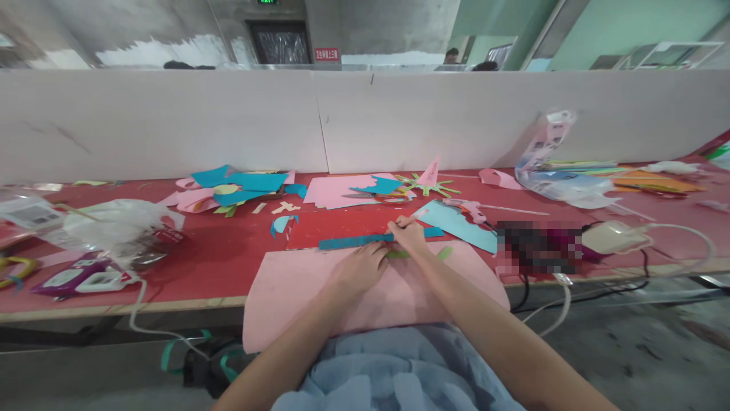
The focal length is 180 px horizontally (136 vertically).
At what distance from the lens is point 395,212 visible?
0.51 metres

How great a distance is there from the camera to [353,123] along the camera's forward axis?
600 millimetres

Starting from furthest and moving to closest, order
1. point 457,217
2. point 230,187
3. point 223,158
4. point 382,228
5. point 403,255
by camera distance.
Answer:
point 223,158 > point 230,187 > point 457,217 > point 382,228 > point 403,255

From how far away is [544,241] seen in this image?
386mm

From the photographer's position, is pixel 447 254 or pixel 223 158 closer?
pixel 447 254

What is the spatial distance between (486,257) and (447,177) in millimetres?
447

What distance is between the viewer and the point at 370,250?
351 millimetres

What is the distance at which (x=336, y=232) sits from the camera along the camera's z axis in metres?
0.44

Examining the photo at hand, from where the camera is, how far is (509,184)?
0.65 meters

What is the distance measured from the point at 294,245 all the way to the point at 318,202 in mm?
202

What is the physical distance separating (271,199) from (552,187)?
922 mm

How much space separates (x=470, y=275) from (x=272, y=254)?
1.346ft

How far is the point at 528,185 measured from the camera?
65.1cm

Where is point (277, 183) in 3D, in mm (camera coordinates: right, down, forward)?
(-281, -99, 632)

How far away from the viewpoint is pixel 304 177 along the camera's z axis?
0.70 m

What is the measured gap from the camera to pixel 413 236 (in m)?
0.37

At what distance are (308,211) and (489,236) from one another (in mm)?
473

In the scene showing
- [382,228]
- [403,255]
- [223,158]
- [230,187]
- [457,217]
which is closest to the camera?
[403,255]

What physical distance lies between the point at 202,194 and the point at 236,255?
12.96 inches

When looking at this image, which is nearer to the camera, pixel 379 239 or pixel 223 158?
pixel 379 239

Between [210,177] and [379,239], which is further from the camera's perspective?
[210,177]

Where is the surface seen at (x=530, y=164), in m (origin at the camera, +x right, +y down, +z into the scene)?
(0.652, -0.202, 0.672)

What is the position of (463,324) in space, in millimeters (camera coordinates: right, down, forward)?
(157, 233, 263)
